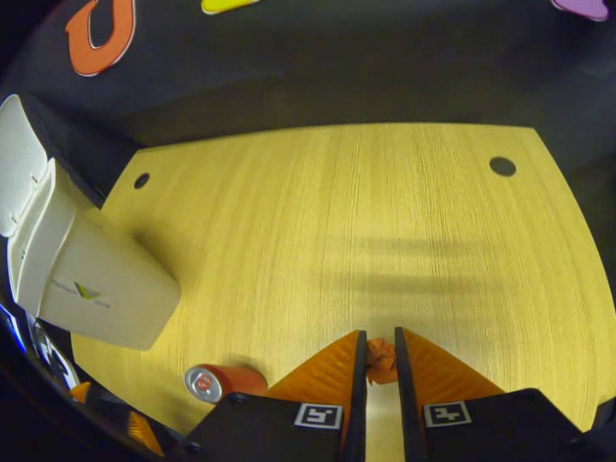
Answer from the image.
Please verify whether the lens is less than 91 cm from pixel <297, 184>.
Yes.
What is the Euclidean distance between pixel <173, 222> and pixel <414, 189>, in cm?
Best guess: 47.2 cm.
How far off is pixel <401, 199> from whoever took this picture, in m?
0.426 m.
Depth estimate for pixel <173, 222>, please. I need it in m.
Estimated at 0.516 m.
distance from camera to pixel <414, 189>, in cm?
I'd say 43.0 cm.
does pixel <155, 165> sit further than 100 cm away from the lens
No.
